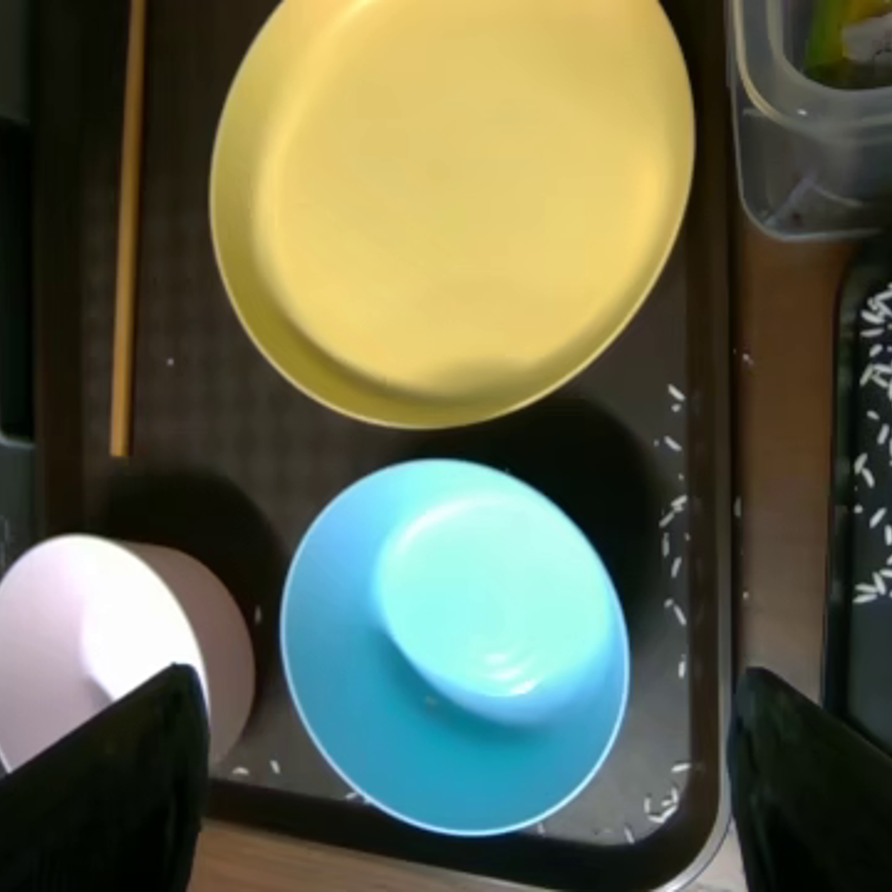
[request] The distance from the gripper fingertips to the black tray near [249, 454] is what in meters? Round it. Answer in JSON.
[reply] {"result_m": 0.26}
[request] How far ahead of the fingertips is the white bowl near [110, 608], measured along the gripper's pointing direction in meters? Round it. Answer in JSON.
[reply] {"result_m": 0.21}
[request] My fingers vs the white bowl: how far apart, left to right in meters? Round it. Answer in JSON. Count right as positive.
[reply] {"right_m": -0.15}
